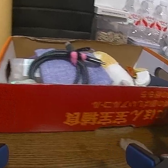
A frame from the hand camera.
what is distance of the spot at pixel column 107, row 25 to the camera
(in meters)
0.538 meters
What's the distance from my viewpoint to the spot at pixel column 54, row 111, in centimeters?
20.4 centimeters
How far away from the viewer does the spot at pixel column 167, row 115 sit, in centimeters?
26.1 centimeters
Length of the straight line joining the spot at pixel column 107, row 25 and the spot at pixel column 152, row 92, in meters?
0.364 meters
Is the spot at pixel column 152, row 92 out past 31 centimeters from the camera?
no
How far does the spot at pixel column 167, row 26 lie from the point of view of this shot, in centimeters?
69.3 centimeters
